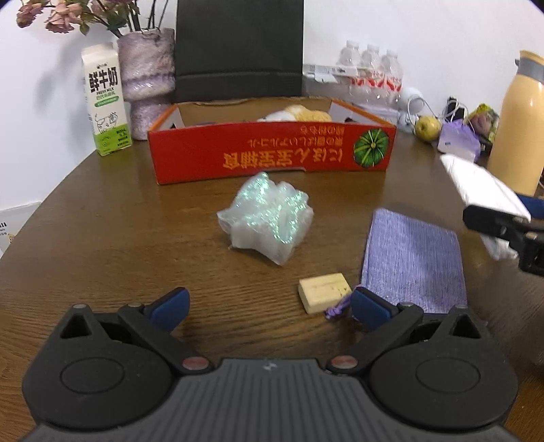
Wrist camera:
Question: I need to know: is the spot at pixel (x=112, y=296) nearer the camera than the spot at pixel (x=419, y=177) is? (yes/no)
Answer: Yes

Question: I need to know: is the spot at pixel (x=320, y=38) nearer the camera than the spot at pixel (x=99, y=107) is? (yes/no)
Answer: No

Question: I need to know: is the spot at pixel (x=74, y=293) nearer the camera than the spot at pixel (x=110, y=80) is? (yes/no)
Answer: Yes

Question: How far does the spot at pixel (x=316, y=252) lie from the point of view of this shot, in millimeters? Roughly is fine.
Answer: 203mm

Question: What's the spatial distance between the spot at pixel (x=320, y=38) and the spot at pixel (x=419, y=177), in millimeters? Roughly is fine.
Answer: 431mm

